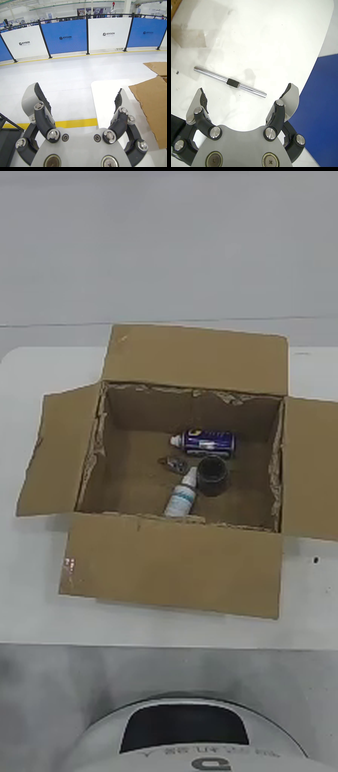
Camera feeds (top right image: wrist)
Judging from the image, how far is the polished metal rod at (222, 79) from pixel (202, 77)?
65 millimeters

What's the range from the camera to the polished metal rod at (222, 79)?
213 millimeters

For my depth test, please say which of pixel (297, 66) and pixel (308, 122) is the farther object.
pixel (308, 122)

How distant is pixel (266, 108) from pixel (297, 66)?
170 millimeters

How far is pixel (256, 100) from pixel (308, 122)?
480 millimeters

